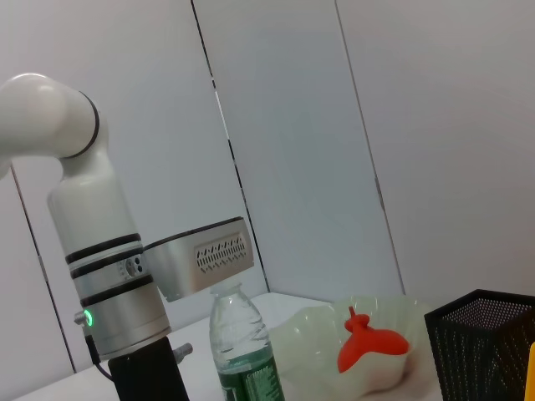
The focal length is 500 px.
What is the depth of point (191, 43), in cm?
102.8
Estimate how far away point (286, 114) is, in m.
0.869
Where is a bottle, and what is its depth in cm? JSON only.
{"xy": [242, 352], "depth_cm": 50.0}
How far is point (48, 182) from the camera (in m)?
0.883
